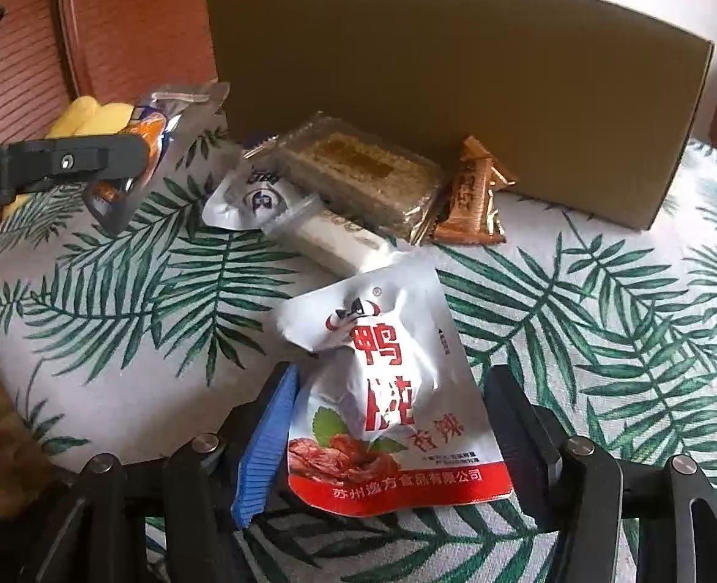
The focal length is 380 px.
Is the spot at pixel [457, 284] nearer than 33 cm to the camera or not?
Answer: Yes.
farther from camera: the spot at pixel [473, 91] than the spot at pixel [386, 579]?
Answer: Yes.
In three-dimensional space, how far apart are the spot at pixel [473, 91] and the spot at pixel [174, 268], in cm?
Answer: About 17.7 cm.
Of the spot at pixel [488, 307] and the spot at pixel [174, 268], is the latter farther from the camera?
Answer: Yes.
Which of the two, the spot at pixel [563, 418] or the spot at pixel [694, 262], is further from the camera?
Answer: The spot at pixel [694, 262].
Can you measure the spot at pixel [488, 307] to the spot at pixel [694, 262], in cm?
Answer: About 14.6 cm.
